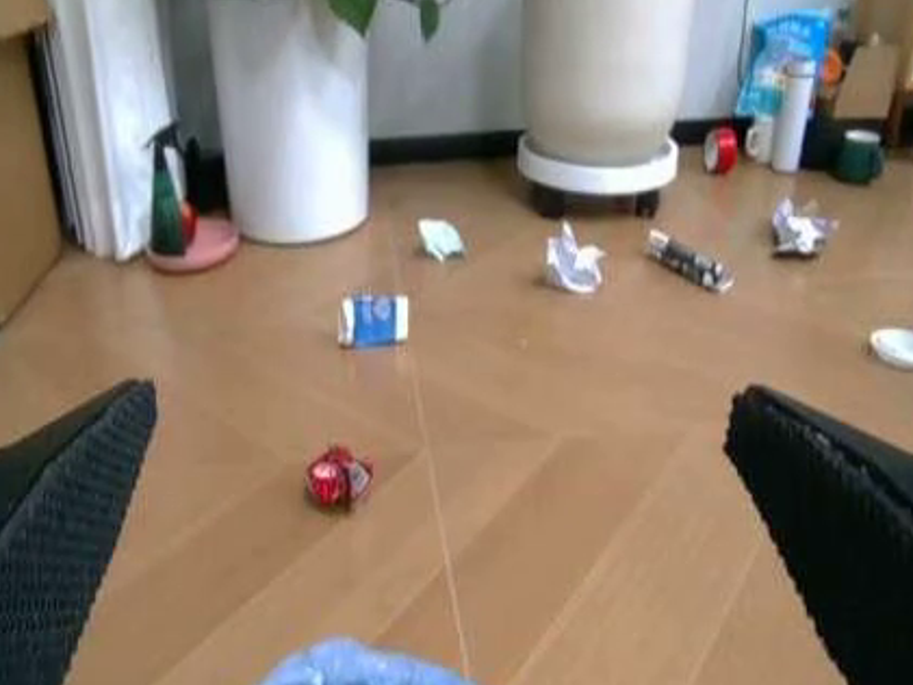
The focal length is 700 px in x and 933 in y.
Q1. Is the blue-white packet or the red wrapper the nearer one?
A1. The red wrapper, it seems.

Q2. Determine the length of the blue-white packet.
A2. It's about 0.120 m long.

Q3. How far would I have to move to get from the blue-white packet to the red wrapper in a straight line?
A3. They're about 0.389 m apart.

